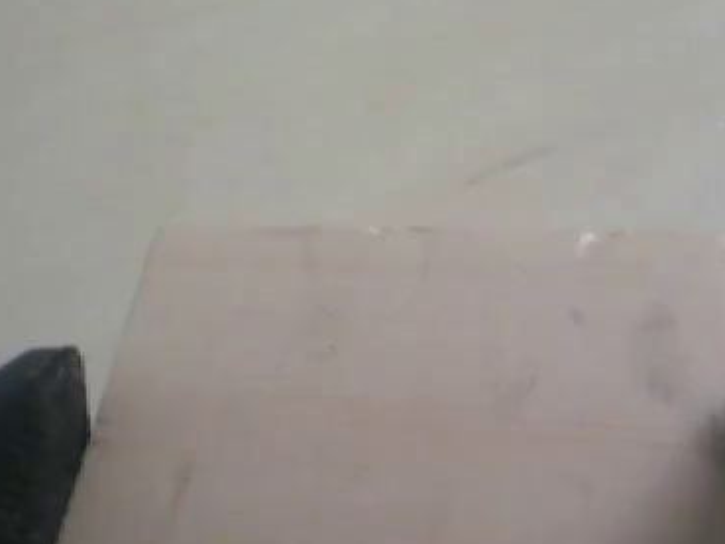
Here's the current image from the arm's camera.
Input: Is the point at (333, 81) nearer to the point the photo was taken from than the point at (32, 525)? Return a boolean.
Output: False
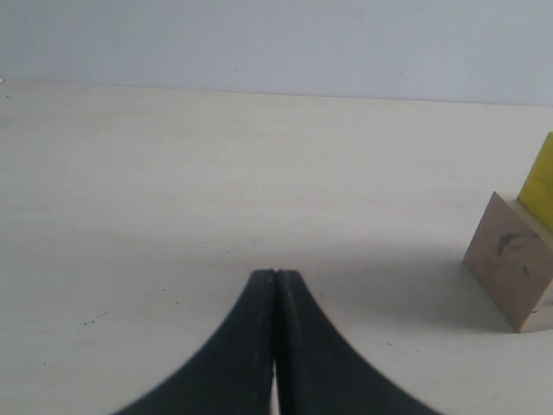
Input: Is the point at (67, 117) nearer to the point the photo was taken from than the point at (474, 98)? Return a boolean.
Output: True
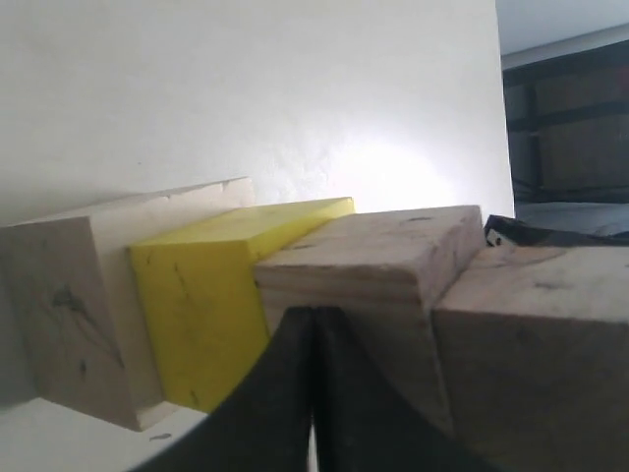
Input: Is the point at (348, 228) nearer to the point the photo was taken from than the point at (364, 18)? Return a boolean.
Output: True
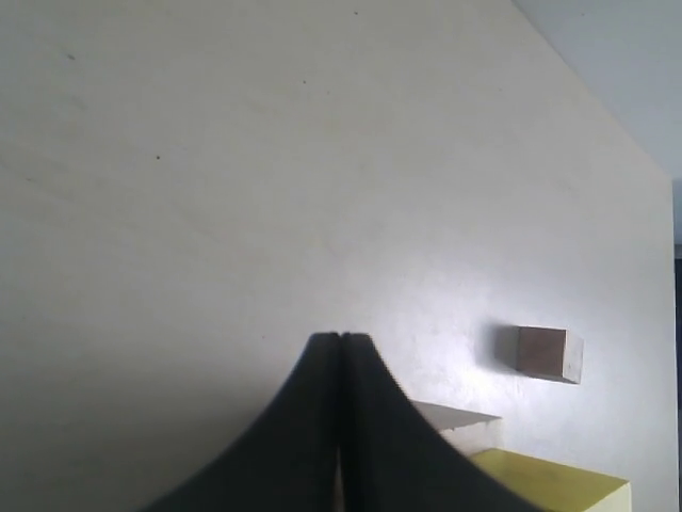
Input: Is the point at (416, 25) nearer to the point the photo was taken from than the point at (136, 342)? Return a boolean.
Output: False
